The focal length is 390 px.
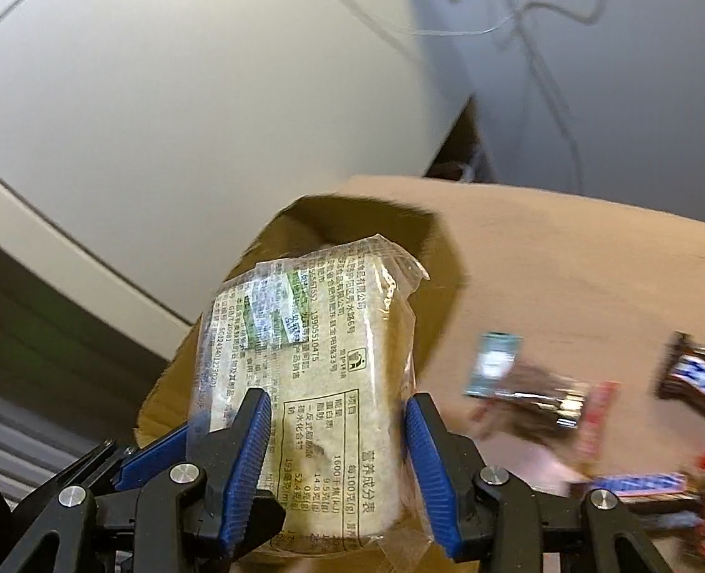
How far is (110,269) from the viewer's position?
0.944 ft

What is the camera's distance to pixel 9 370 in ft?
1.013

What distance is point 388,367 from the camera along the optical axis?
0.413ft

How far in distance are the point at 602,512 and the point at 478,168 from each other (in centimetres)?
80.1

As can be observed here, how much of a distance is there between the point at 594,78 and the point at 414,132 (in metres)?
0.336

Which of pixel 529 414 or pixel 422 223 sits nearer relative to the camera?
pixel 529 414

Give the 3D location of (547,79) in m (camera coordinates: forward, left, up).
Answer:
(0.537, -0.344, 0.362)

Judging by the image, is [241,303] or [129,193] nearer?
[241,303]

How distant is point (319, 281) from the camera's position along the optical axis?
150mm

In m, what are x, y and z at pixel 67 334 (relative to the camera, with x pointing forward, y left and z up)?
(0.348, 0.324, -0.051)

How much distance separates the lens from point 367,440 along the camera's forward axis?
0.374 ft

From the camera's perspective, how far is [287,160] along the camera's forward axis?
40.4 cm

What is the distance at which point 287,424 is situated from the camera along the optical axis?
0.416 feet

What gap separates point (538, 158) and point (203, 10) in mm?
678

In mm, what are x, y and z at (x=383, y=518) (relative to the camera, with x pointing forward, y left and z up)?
(100, -10, -69)

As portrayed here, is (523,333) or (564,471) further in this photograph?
(523,333)

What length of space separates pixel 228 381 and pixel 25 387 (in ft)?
1.314

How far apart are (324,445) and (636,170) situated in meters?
0.756

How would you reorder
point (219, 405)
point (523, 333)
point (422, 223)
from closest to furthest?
point (219, 405) → point (523, 333) → point (422, 223)

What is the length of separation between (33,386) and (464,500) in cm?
49.5

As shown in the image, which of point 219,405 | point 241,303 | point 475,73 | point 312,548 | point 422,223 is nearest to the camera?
point 312,548

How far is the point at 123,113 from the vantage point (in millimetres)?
263

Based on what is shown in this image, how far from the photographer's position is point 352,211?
32.3 centimetres
